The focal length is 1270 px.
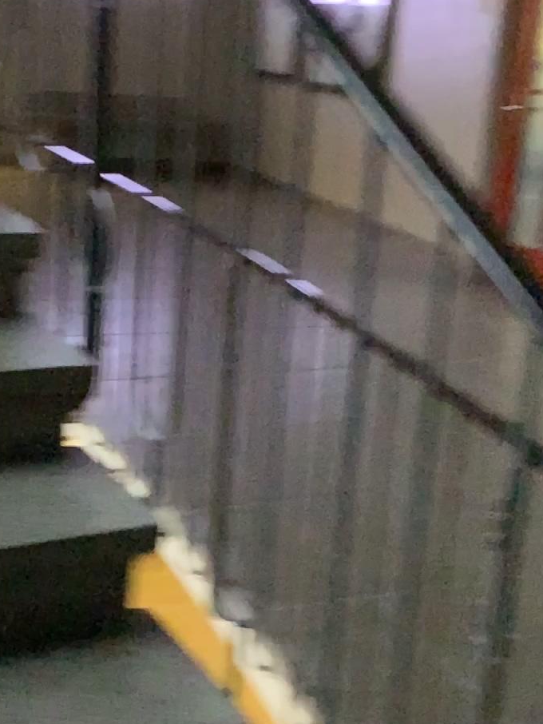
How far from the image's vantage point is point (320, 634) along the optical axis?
314 centimetres

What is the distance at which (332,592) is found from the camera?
10.5ft

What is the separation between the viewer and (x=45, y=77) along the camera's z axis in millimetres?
2395

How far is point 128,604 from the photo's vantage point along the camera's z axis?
1970mm

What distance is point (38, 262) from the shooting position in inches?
91.8

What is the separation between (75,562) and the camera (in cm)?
180
